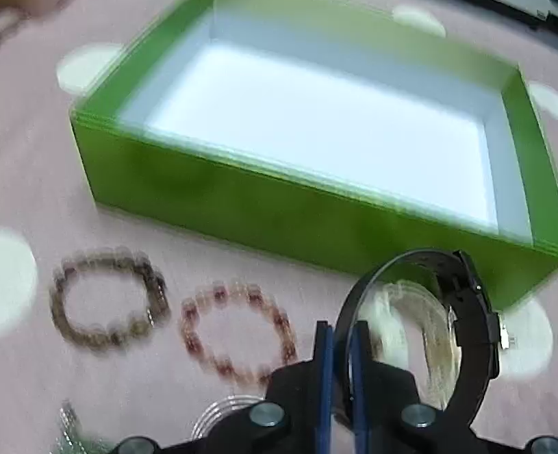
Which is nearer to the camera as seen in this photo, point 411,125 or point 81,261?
point 81,261

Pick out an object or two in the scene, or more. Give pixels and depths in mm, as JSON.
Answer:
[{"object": "green box", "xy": [312, 209], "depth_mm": 202}, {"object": "black watch", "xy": [466, 312], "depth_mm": 128}]

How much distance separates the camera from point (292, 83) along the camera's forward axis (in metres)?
0.342

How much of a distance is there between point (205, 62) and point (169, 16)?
0.276 feet

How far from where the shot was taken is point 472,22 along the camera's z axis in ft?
1.675

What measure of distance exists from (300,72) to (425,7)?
29.2cm

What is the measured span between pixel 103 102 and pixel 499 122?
0.307 metres

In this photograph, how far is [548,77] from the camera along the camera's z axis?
1.520 feet

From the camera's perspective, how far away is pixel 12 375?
0.181 meters

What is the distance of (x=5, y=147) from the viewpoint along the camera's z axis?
264 mm

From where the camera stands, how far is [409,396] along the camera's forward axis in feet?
0.282

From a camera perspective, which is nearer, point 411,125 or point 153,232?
point 153,232

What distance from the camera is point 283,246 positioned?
232 millimetres

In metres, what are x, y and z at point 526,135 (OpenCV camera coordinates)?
(0.181, -0.069, 0.266)

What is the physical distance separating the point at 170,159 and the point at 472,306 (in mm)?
148

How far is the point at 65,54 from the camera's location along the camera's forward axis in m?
0.335

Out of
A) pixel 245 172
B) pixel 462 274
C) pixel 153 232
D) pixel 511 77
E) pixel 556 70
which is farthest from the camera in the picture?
pixel 556 70

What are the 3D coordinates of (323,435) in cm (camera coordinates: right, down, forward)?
(0.8, 4.0, 7.3)
